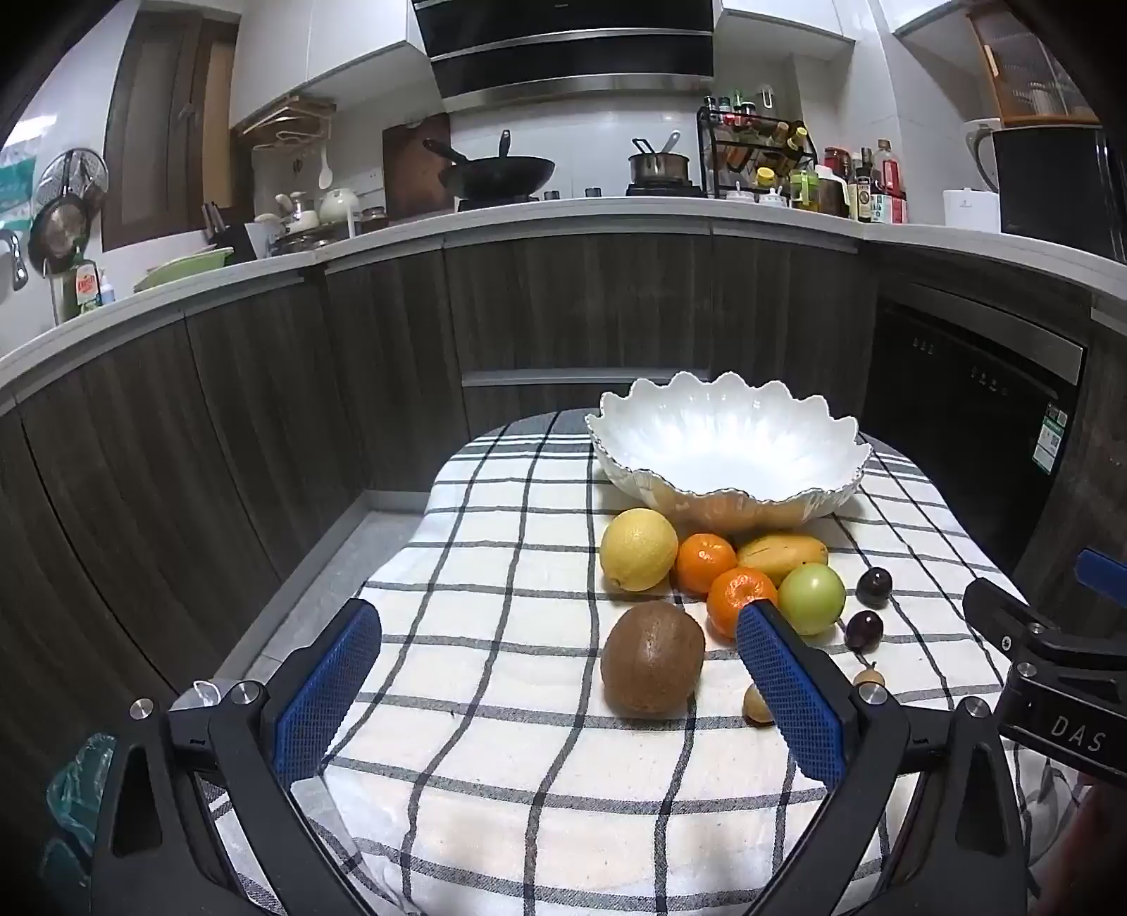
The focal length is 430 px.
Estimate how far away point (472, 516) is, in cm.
40.4
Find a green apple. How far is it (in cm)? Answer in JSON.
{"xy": [811, 596], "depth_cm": 23.2}
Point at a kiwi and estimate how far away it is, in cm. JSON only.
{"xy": [651, 659], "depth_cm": 20.1}
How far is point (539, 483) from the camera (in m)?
0.453
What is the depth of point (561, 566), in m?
0.335
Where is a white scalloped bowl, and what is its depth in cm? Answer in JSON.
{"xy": [725, 456], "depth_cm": 46.5}
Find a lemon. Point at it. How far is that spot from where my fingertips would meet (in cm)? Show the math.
Where the fingertips would meet: pixel (558, 592), depth: about 13.1 cm
Lemon: pixel (639, 542), depth: about 28.7 cm
Ahead = object depth - fingertip depth = 28.7 - 13.1 = 15.6 cm
Right of the fingertips: about 5.5 cm
Down from the fingertips: about 0.8 cm
Total distance = sqrt(ahead^2 + right^2 + down^2) = sqrt(15.6^2 + 5.5^2 + 0.8^2) = 16.6 cm
